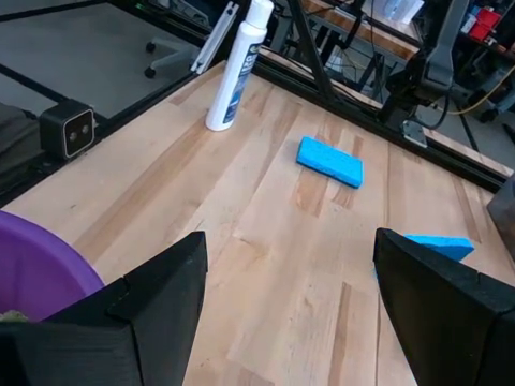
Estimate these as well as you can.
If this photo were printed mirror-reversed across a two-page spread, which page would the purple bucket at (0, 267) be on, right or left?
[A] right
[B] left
[A]

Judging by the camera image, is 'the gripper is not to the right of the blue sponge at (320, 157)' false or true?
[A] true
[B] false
[A]

